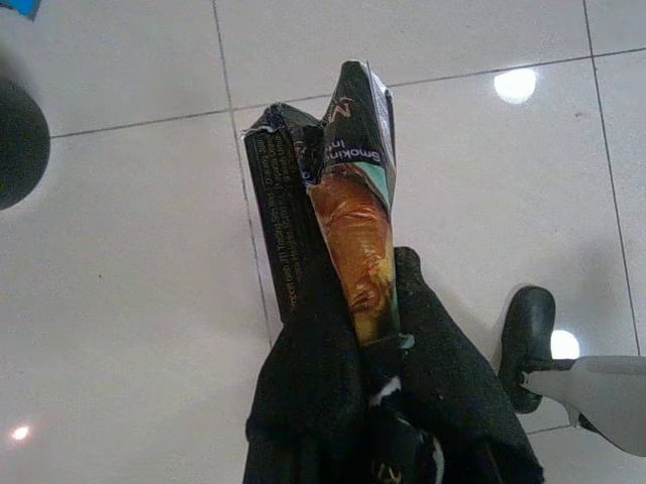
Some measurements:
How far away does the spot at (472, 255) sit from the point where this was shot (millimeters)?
613 mm
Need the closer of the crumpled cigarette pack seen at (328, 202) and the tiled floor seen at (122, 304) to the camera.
The crumpled cigarette pack
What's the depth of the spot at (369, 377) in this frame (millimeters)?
62 mm
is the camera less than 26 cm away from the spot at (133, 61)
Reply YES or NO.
NO
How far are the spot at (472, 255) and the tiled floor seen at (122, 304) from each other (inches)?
20.5 in
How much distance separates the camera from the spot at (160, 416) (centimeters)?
59.3 cm
